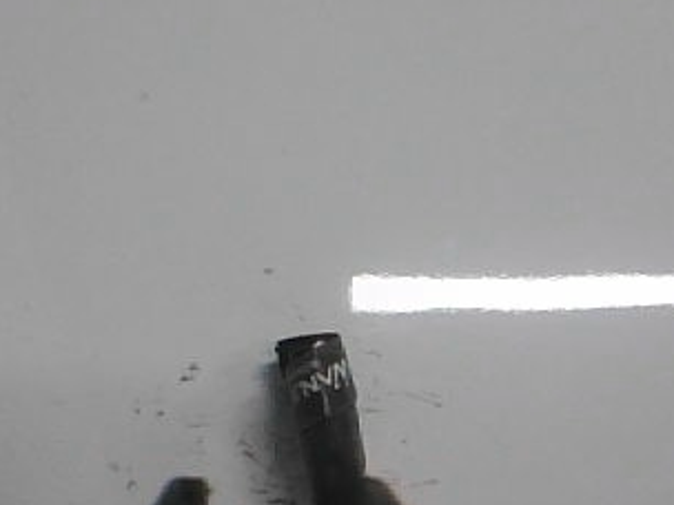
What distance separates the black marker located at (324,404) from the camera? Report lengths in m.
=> about 0.323m
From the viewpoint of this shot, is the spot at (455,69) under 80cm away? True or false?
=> true
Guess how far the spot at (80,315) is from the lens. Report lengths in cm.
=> about 34.6cm
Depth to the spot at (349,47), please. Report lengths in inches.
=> about 14.0in
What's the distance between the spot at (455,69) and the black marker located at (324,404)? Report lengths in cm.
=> about 11.7cm
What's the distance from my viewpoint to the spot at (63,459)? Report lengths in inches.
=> about 13.5in
